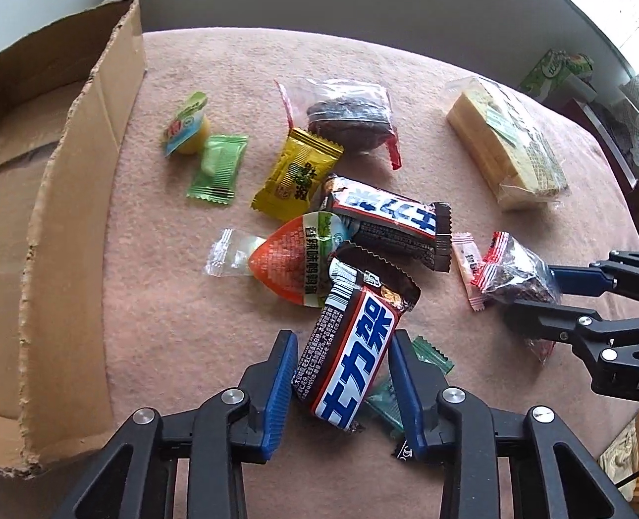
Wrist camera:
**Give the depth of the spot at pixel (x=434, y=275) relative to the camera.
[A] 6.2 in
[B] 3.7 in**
A

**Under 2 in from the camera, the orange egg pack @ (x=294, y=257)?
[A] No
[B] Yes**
A

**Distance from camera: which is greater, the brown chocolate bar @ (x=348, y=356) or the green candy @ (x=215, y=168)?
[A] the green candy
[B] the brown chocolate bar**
A

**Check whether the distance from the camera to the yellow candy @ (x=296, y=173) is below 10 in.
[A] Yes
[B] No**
A

